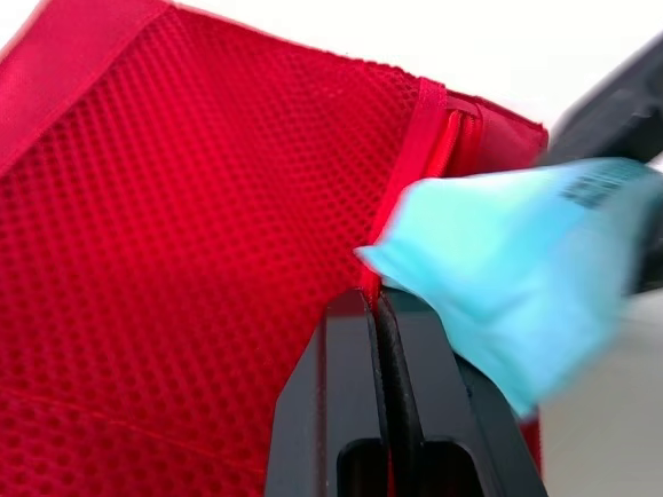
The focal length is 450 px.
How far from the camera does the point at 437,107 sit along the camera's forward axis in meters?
0.128

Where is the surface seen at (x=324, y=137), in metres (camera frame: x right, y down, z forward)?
(-0.002, -0.030, 0.124)

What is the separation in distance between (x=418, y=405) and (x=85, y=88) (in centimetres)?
11.9

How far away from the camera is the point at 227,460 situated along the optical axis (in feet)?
0.270

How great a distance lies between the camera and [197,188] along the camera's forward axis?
11.0 centimetres

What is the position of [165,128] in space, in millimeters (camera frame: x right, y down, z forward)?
(-44, -31, 118)

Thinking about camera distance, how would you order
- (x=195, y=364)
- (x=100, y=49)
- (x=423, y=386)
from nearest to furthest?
1. (x=423, y=386)
2. (x=195, y=364)
3. (x=100, y=49)

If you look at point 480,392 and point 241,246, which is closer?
point 480,392

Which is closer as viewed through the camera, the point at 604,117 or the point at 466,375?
the point at 466,375

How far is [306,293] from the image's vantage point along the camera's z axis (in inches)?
3.94

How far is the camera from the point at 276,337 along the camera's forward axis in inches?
3.70

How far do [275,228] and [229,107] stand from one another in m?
0.042

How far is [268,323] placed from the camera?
9.6cm

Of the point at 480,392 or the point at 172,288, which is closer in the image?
the point at 480,392

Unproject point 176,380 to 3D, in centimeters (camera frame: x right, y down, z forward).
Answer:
(-3.0, 2.6, 8.7)

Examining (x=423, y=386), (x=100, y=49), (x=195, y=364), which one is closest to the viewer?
(x=423, y=386)

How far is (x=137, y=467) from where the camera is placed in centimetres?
8.0

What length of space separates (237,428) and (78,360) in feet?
0.113

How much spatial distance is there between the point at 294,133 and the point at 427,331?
73 mm

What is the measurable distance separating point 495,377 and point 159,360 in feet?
0.207

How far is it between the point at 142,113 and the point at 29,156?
0.029m

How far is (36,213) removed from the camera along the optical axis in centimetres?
10.2

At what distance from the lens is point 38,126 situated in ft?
0.371
